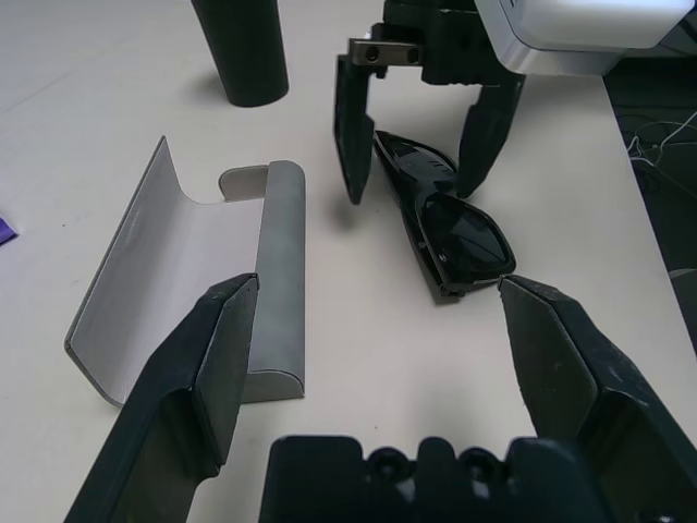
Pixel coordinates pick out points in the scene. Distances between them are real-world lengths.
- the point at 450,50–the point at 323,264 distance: 4.8 inches
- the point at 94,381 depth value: 6.8 inches
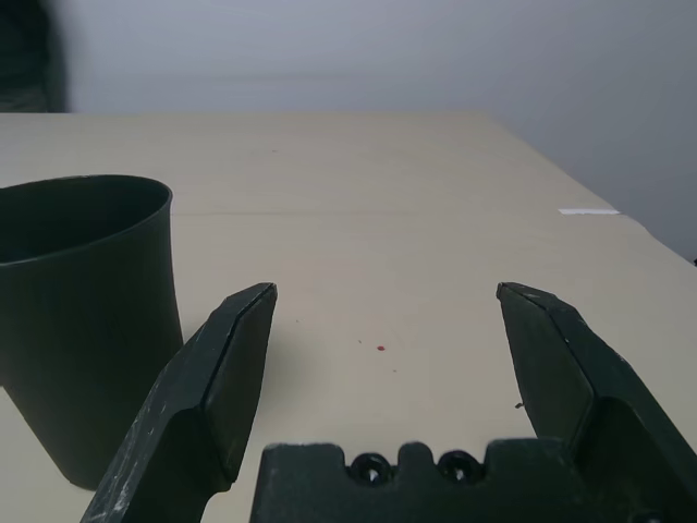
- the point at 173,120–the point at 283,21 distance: 18.0 inches
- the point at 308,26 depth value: 45.3 inches
